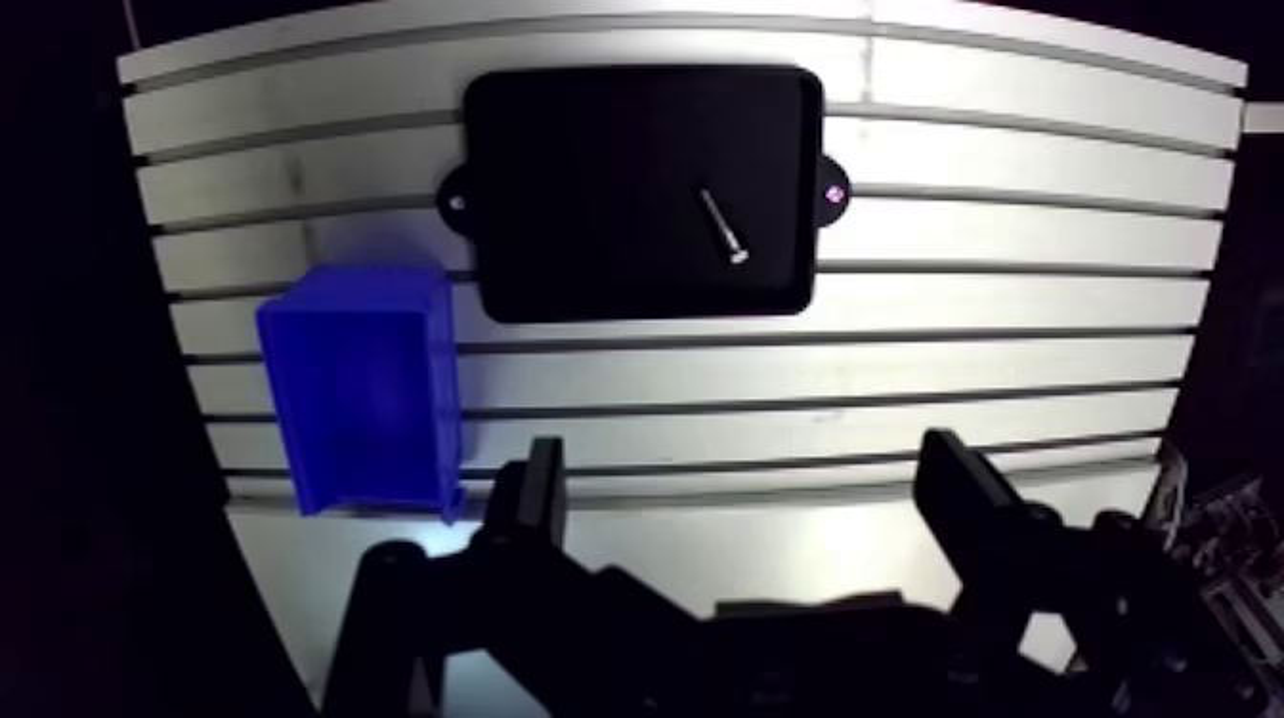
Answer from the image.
Input: What does the black tray measure lengthwise? No need to be exact.
Output: 24 centimeters or so.
Input: Estimate depth: the black tray. No need to be exact.
Output: I'd say 41 centimeters.
